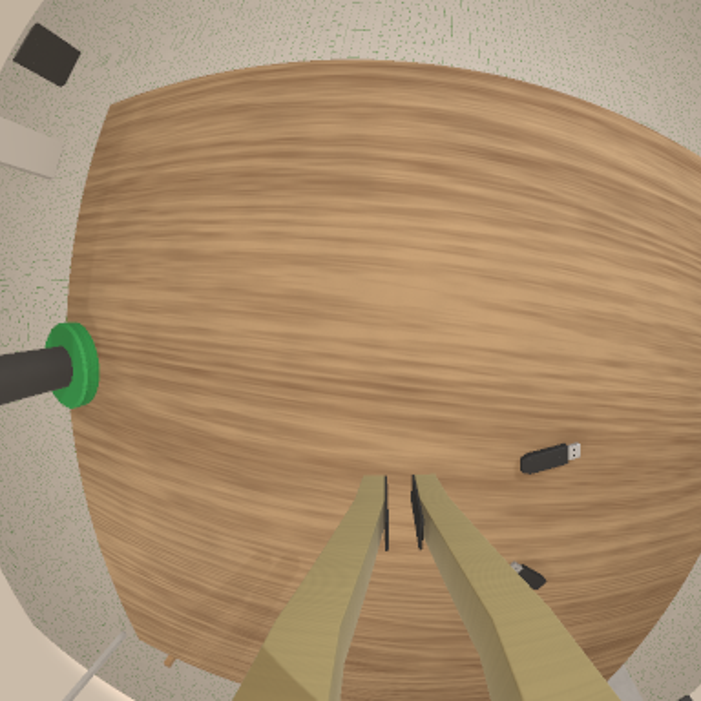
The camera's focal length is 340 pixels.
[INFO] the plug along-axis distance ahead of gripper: 9.8 cm
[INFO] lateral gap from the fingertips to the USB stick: right by 13.0 cm
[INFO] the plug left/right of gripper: right
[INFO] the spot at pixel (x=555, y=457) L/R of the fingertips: right
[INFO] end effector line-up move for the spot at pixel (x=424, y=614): right by 3.8 cm, down by 21.3 cm
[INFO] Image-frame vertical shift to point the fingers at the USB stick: down
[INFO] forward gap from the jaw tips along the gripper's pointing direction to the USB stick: 10.1 cm
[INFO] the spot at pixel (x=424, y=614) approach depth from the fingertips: 11.6 cm
